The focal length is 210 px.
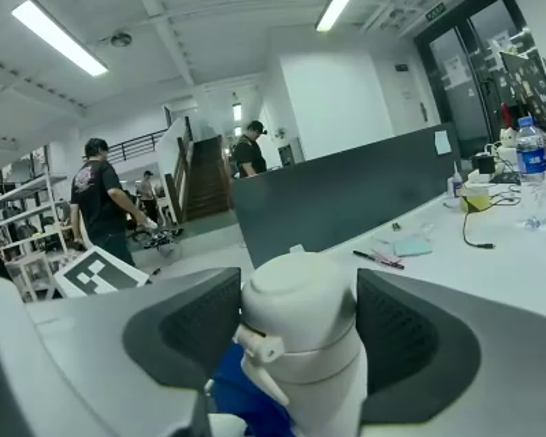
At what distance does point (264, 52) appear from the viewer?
259.4 centimetres

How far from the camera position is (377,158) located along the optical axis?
1.704 feet

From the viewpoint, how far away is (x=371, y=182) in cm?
53.4

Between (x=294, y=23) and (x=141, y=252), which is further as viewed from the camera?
(x=141, y=252)

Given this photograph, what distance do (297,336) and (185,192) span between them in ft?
21.602

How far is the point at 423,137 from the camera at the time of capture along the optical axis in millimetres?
532

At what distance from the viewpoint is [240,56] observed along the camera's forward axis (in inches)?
101.30

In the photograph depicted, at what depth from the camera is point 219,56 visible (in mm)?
2460

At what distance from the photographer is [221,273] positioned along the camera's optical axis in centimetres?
10.0

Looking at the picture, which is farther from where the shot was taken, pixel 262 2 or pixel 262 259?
pixel 262 2

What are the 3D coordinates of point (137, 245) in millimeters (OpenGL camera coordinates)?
(-2680, -633, -3900)

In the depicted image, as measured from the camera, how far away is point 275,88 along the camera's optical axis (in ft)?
8.570

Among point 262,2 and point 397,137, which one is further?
point 262,2

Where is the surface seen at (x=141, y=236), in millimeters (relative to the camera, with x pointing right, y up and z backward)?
(-2592, -437, -3902)

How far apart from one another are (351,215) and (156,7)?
227.5cm

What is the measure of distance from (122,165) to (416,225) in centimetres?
991.5

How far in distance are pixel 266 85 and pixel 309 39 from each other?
3.810 ft

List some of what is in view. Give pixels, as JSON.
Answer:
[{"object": "drink container", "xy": [304, 374]}]
